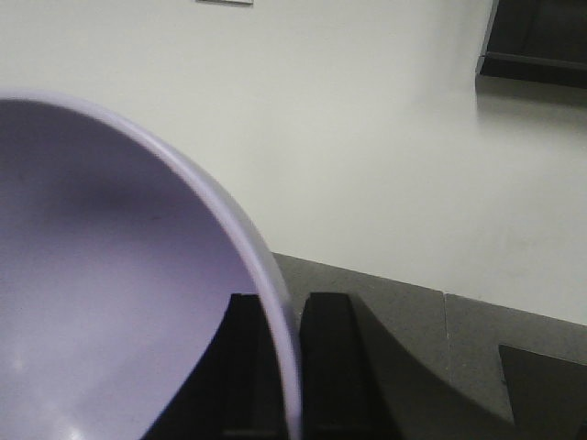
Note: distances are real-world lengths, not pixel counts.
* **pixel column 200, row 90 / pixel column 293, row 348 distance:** 25.1 in.
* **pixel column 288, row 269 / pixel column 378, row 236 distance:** 5.6 in.
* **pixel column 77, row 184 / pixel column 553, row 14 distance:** 20.7 in.
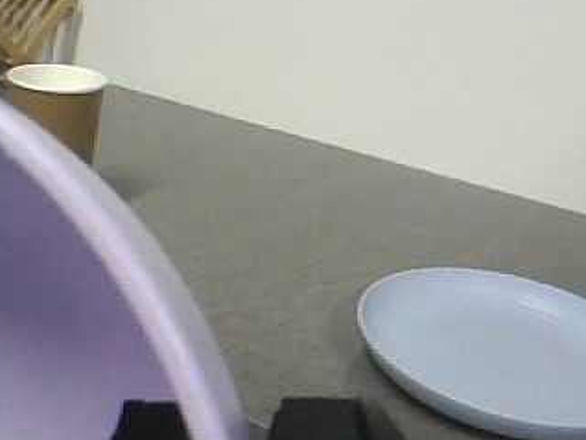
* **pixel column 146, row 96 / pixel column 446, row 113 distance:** 17.3 in.
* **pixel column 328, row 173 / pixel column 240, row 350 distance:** 17.5 in.
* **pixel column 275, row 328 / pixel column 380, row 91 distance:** 20.4 in.
